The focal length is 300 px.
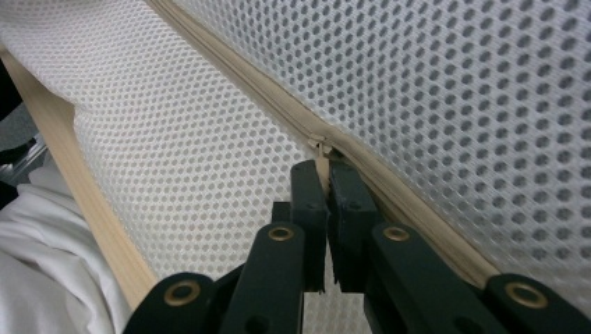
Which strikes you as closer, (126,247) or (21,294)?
(126,247)

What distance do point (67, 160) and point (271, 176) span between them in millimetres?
177

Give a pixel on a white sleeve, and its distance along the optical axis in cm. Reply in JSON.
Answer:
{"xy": [42, 277], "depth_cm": 23.3}

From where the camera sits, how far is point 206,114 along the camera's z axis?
0.471 ft

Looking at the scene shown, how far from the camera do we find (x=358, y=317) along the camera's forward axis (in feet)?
0.302

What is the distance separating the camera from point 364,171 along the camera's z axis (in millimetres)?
98

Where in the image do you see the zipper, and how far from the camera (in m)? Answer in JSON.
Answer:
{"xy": [279, 105], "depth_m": 0.128}

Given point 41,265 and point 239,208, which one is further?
point 41,265

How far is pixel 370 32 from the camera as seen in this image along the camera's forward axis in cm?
10.1

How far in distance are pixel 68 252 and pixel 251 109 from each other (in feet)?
0.727

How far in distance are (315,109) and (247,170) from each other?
0.123 feet

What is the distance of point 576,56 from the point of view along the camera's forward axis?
0.239 feet

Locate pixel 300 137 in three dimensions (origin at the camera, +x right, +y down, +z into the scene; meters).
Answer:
(0.002, -0.012, 0.120)

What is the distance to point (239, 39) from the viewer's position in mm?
151

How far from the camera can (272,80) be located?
0.141 m

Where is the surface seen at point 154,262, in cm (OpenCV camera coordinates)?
(-5.7, 3.9, 12.2)

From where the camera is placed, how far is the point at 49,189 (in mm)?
302

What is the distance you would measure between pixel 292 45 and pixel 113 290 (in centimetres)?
21.5

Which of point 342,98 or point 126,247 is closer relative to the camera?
point 342,98
